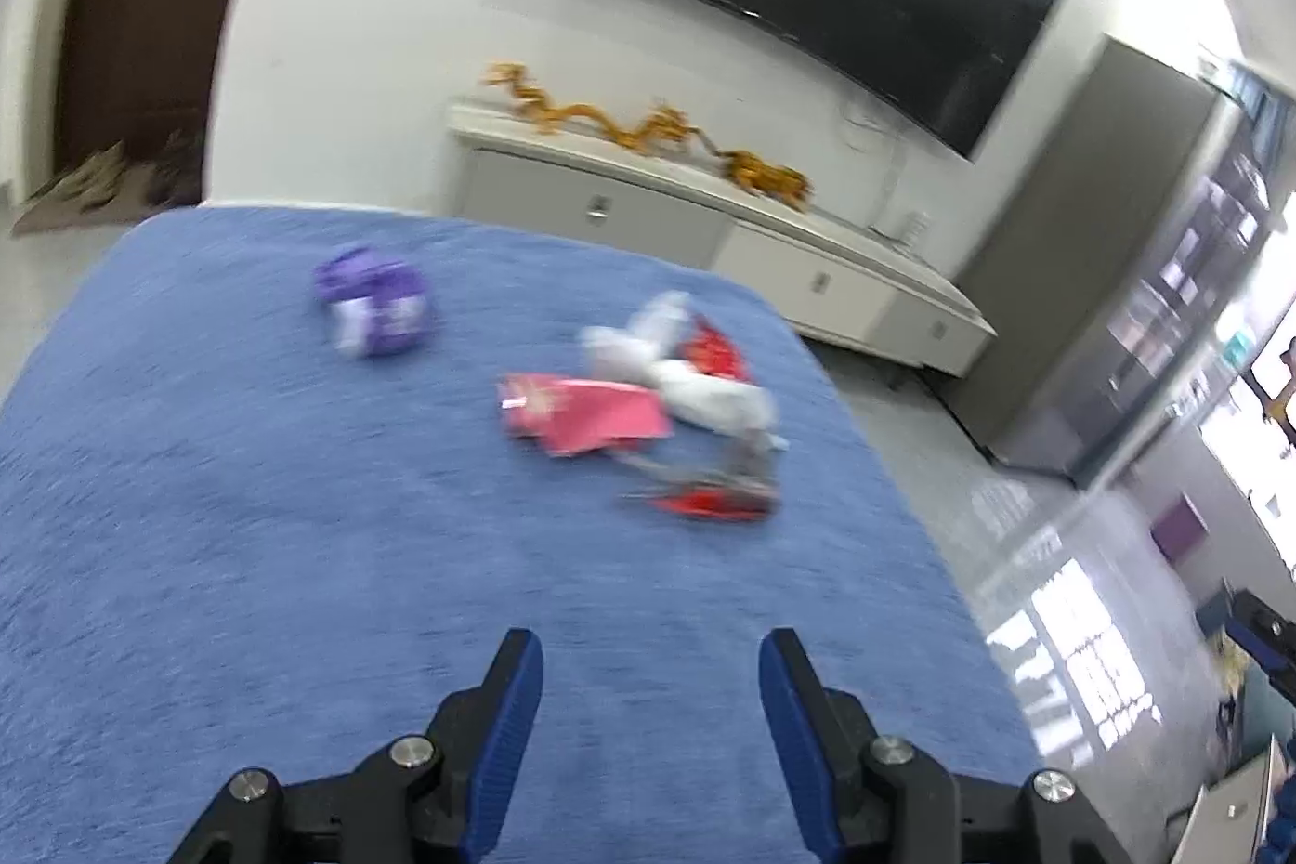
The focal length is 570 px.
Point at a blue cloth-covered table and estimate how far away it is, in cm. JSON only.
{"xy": [196, 573], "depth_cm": 16.8}
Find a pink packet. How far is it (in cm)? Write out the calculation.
Position in the image: (582, 415)
Edge pixels: (501, 408), (669, 430)
Span in the image = sqrt((669 - 501)^2 + (430 - 408)^2) = 169 px
Actual span: about 8.7 cm
Depth = focal length * actual span / span in the image = 570 * 8.7 / 169 = 29.3 cm
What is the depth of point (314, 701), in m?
0.162
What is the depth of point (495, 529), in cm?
24.4
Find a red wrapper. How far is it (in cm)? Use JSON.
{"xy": [712, 504], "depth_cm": 28.8}
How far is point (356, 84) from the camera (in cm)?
89.6
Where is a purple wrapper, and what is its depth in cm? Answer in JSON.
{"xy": [374, 301], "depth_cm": 26.4}
